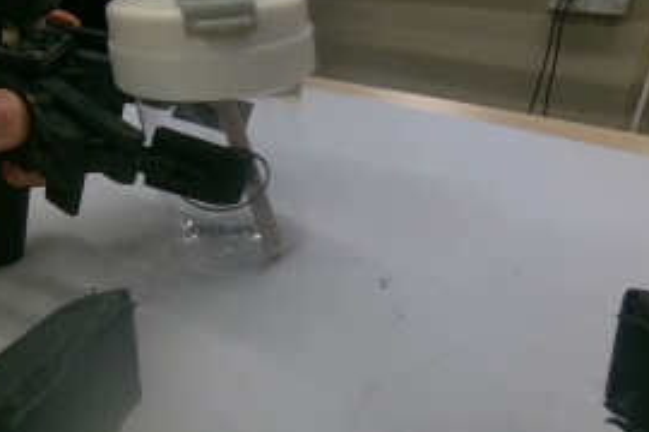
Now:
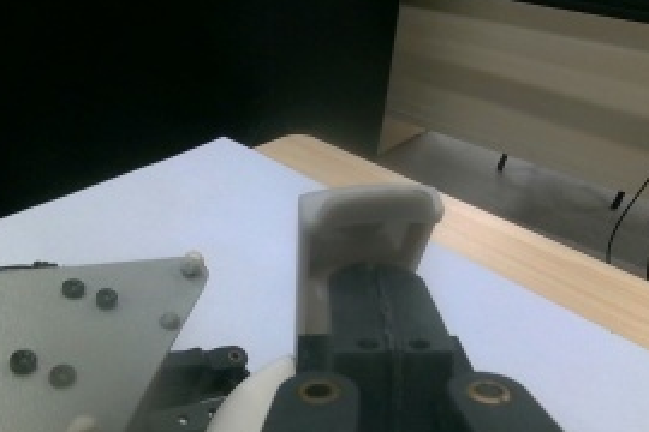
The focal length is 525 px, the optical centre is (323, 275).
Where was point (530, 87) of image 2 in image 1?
[417, 55]
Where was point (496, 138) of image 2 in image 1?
hidden
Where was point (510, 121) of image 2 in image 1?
[405, 88]
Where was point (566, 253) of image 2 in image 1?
[420, 99]
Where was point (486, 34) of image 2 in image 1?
[372, 12]
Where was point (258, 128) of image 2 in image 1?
hidden
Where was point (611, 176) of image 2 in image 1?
hidden
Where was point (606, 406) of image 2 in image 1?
[435, 143]
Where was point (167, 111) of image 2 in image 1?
hidden
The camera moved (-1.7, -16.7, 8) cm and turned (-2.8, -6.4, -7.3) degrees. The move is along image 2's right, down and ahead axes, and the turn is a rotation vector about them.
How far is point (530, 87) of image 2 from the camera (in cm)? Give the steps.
In image 1: (417, 55)
Lens distortion: small
Without the rotation = (417, 55) rotated by (2.8, 6.4, 7.3) degrees = (512, 35)
Parallax in y = 35 - 87 = -52 px
Pixels from centre = 35 - 275 = -240 px
Depth = (focal length · move down - pixels from centre · move ahead) / parallax = (525 · (-16.7) - (-240) · 8) / (-52) = (-8767.5 - (-1920)) / (-52) = -6847.5 / (-52) = 131.7 cm
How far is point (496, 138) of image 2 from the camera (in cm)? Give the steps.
In image 1: hidden, so can't triangulate
Depth ≈ 144.8 cm
